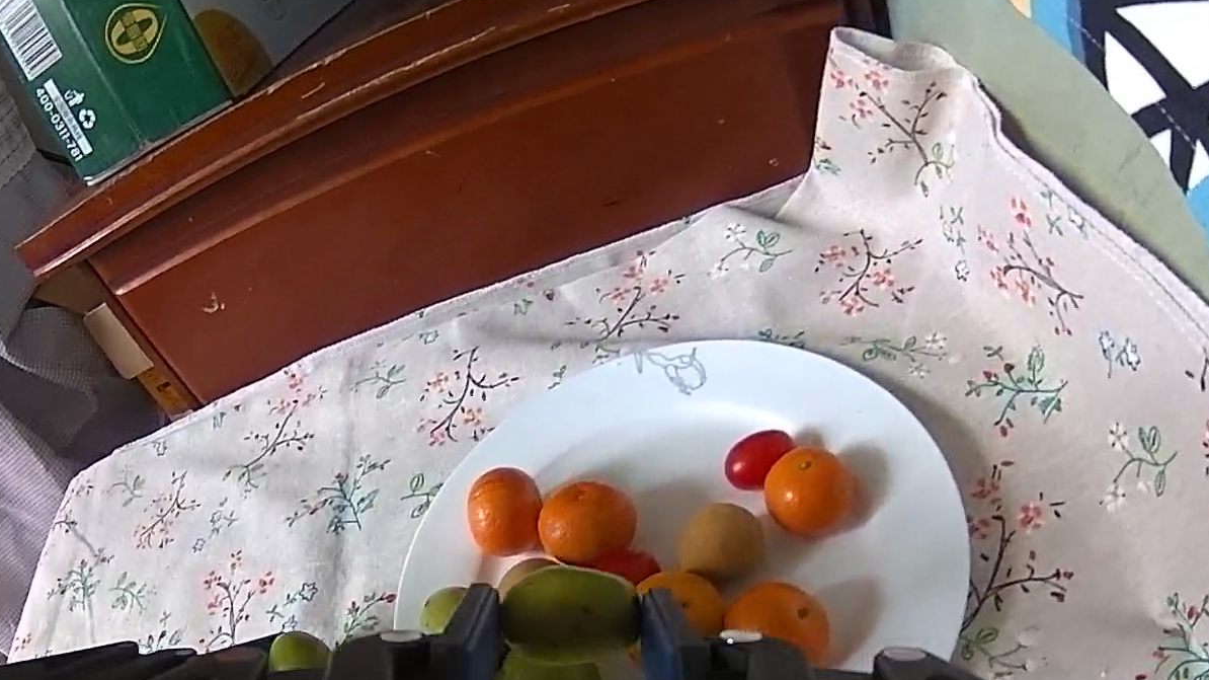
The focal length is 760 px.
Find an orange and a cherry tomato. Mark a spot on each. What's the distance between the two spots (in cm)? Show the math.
Orange: pixel (809, 493), depth ~ 23.6 cm
Cherry tomato: pixel (747, 464), depth ~ 26.1 cm
Gap across the image ~ 1.7 cm
Depth gap = 26.1 - 23.6 = 2.5 cm
Total distance = sqrt(gap across the image**2 + depth gap**2) = sqrt(1.7**2 + 2.5**2) = 3.0 cm
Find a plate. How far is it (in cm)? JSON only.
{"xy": [652, 424], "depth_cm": 30.6}
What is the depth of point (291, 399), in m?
0.417
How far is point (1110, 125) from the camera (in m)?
0.166
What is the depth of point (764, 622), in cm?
20.4
